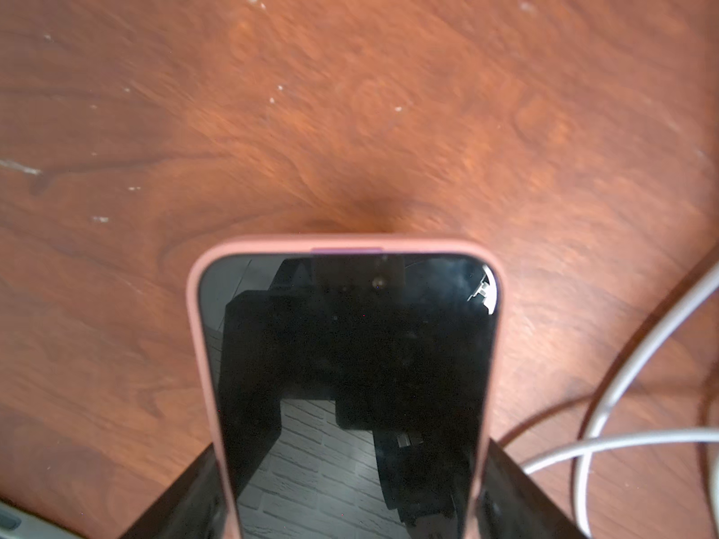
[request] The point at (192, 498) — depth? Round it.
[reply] Approximately 0.07 meters.
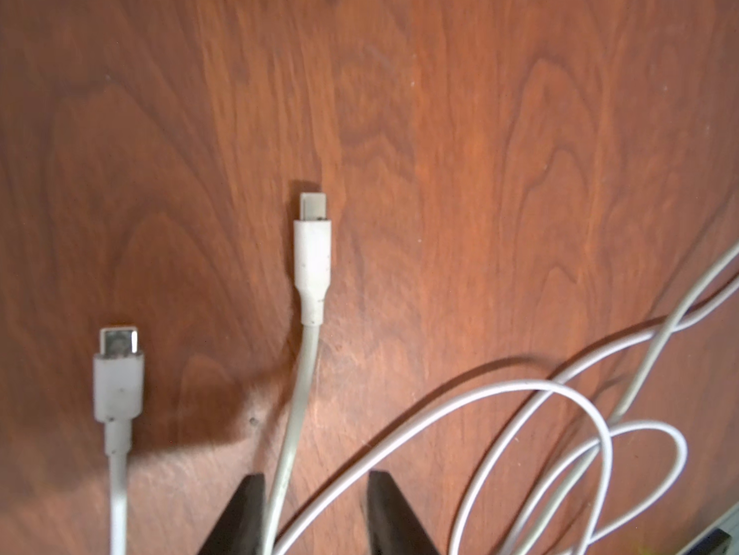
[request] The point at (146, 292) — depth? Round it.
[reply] Approximately 0.08 meters.
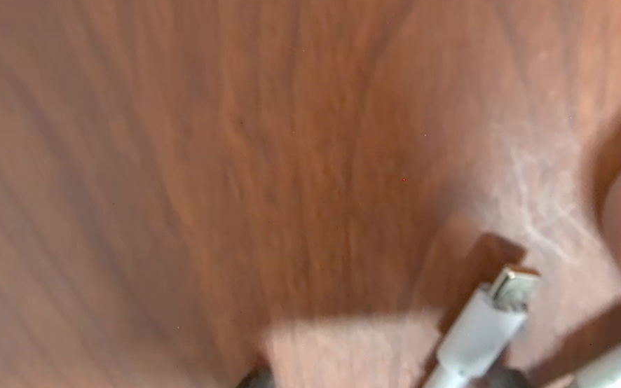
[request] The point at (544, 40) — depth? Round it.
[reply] Approximately 0.06 meters.
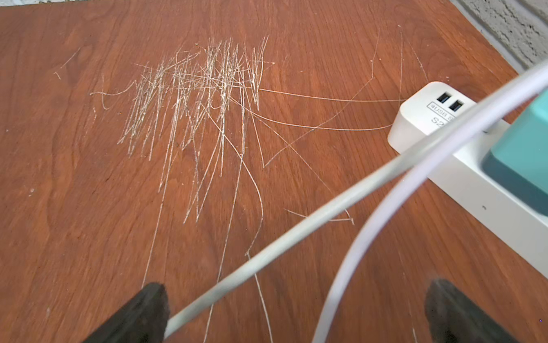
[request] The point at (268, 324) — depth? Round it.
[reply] Approximately 0.15 meters.
